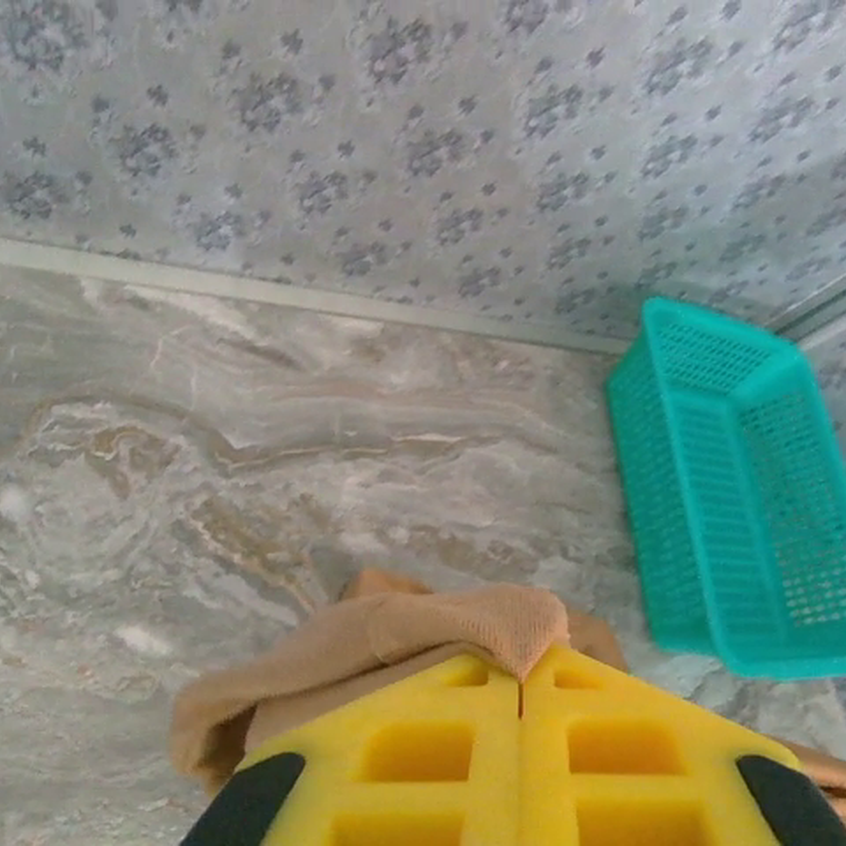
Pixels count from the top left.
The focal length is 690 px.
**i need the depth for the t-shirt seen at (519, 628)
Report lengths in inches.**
3.4in

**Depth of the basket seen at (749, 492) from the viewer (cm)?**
78.9cm

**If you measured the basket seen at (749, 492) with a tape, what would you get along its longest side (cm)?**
35.6cm

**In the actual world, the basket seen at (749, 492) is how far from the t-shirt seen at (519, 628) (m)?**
0.755m

